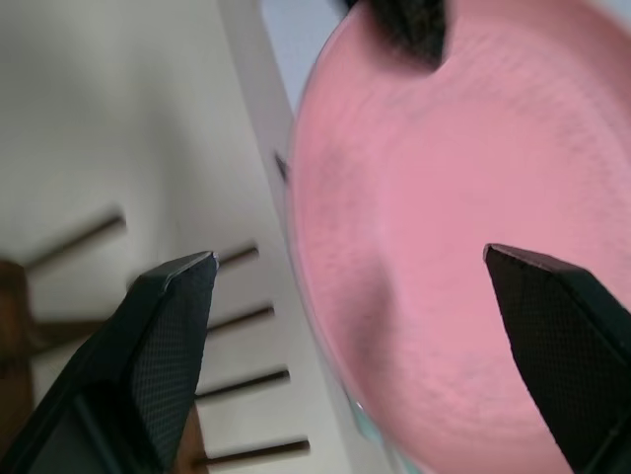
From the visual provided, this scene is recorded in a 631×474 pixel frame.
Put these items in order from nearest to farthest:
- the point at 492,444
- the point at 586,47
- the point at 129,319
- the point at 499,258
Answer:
the point at 129,319, the point at 499,258, the point at 492,444, the point at 586,47

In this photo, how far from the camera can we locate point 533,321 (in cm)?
8.0

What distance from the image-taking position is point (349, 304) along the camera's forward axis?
0.127m

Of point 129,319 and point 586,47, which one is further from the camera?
point 586,47

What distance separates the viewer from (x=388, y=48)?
0.152 metres

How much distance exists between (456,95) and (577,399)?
14.1cm

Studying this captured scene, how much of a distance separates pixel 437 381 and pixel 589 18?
0.179m

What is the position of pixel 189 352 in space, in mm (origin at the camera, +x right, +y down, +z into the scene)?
(-25, 24, 80)

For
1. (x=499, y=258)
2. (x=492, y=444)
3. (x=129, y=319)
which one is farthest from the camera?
(x=492, y=444)

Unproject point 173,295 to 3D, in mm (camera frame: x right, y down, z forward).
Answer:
(-26, 11, 73)

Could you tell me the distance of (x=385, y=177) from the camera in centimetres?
15.3

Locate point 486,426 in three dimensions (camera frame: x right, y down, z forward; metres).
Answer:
(0.062, 0.066, 0.136)

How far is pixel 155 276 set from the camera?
7.5cm

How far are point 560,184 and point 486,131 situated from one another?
3.9 centimetres

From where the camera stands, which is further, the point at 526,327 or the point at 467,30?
the point at 467,30

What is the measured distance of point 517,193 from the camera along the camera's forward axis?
0.529 ft

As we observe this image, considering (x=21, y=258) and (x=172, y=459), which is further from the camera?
(x=21, y=258)

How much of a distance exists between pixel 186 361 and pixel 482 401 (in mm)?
111

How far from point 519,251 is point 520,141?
10.8 cm

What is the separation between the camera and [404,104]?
161 mm

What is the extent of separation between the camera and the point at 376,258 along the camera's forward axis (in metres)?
0.140

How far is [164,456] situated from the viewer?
68 millimetres

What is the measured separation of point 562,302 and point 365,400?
6.7 cm
